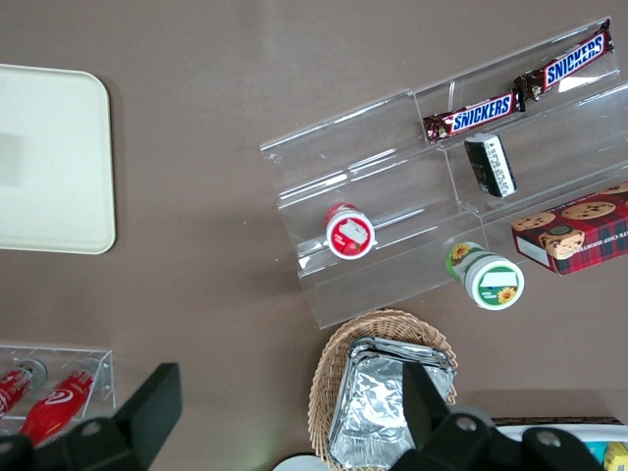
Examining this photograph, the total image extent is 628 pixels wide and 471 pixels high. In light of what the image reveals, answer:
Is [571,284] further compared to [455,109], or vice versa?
[571,284]

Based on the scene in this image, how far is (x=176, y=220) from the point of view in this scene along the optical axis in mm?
590

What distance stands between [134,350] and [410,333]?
45.1 centimetres

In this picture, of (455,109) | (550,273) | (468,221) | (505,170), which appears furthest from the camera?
(550,273)

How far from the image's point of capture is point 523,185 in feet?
1.894

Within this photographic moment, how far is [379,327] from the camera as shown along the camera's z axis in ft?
2.048

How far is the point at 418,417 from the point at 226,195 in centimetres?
50.6

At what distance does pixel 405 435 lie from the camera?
586 millimetres

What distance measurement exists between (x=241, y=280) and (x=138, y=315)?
0.177 m

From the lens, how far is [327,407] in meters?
0.631

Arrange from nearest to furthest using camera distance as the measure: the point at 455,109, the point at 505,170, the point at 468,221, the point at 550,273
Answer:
the point at 505,170
the point at 468,221
the point at 455,109
the point at 550,273

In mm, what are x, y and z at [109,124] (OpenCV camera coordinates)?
(-297, -153, 552)

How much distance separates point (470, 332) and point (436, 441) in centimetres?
60.2

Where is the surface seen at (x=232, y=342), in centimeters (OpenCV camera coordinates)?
(-14.5, 18.2, 64.1)

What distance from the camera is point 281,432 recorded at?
68.1 centimetres

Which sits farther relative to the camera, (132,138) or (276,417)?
(276,417)

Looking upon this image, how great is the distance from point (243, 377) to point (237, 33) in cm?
52.8

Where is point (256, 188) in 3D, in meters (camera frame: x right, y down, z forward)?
(-0.095, -0.065, 0.581)

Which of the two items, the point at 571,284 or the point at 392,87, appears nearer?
the point at 392,87

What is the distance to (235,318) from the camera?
63.0 cm

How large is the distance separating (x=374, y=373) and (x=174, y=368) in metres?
0.476

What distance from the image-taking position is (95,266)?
0.605 meters

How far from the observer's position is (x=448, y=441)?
9.4 cm
